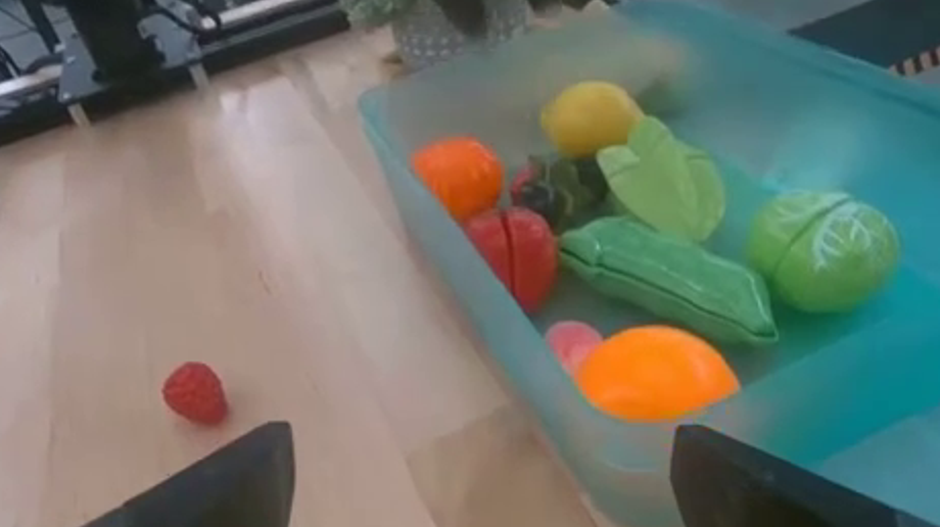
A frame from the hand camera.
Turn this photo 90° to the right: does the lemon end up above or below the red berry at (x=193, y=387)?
Below.
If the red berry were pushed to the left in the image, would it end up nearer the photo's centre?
No.
